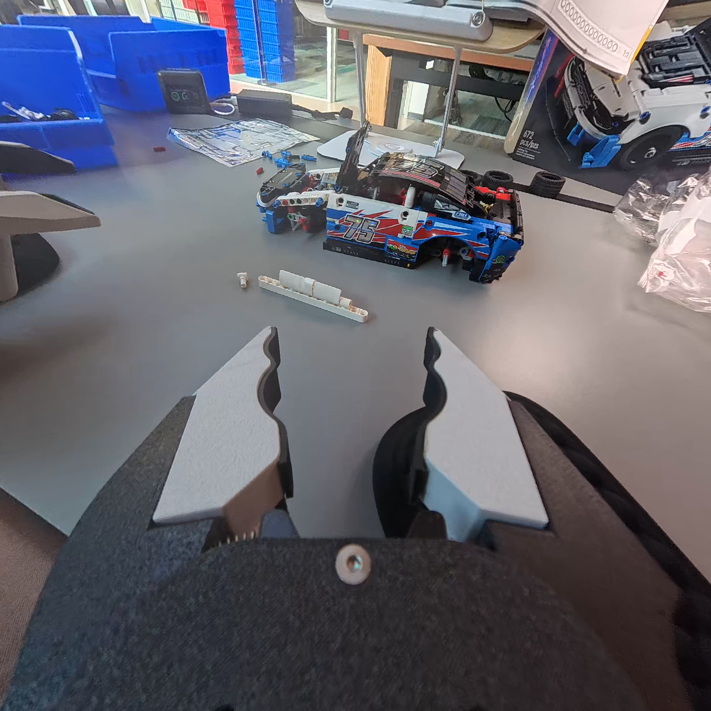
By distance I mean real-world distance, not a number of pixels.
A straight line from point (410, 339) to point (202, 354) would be 157 millimetres long.
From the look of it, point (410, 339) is 240 millimetres from the camera.
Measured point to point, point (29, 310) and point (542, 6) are 561 millimetres apart.
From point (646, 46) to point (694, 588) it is 599 millimetres.
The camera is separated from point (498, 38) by 345 millimetres.
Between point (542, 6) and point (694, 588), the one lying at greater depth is point (542, 6).
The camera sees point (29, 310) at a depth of 229 millimetres.
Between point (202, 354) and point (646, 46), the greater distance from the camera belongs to point (646, 46).
